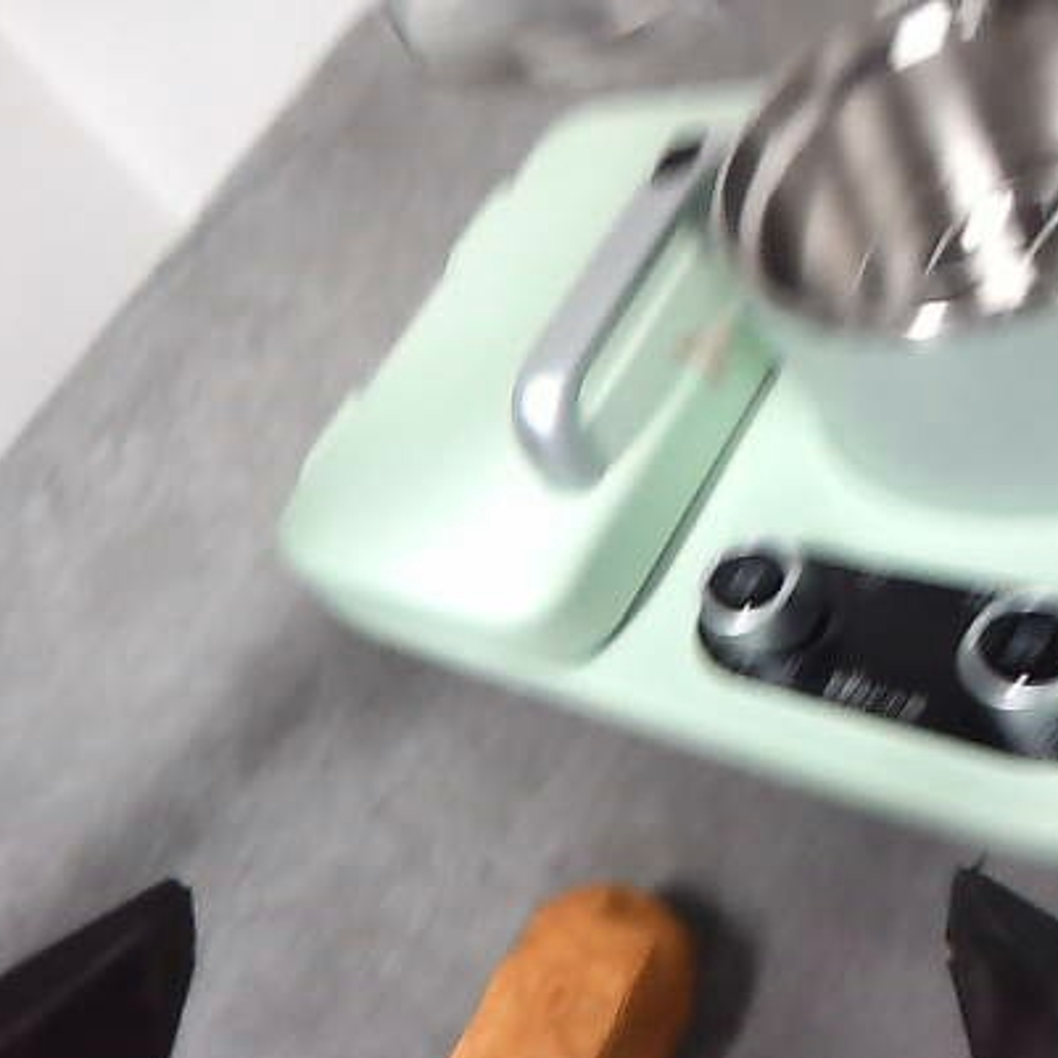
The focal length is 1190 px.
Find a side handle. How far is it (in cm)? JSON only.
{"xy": [552, 423], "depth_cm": 37.7}
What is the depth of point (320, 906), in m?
0.478
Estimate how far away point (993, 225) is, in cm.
34.6
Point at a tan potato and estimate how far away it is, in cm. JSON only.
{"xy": [563, 1054], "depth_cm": 33.5}
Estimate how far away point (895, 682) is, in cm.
33.3
